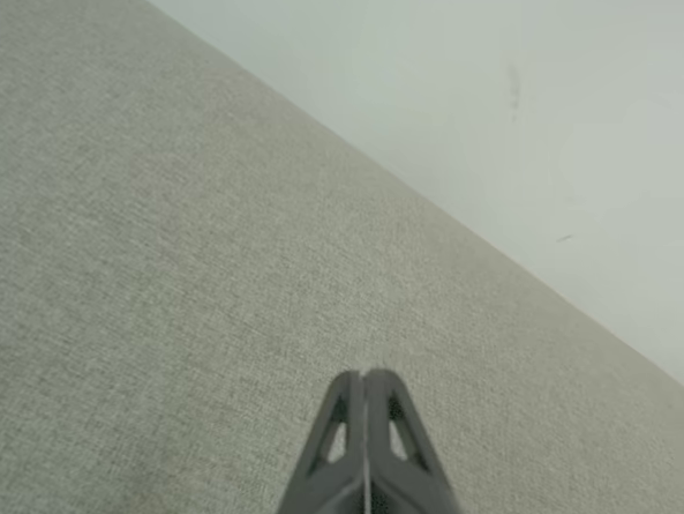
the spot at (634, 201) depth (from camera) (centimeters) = 63
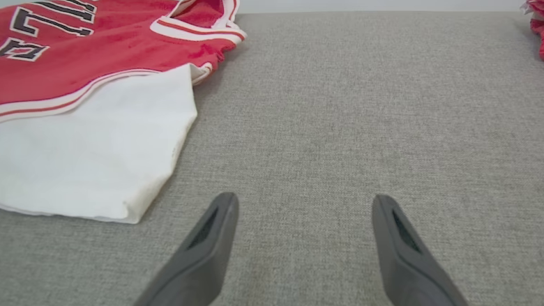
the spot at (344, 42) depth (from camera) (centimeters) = 29
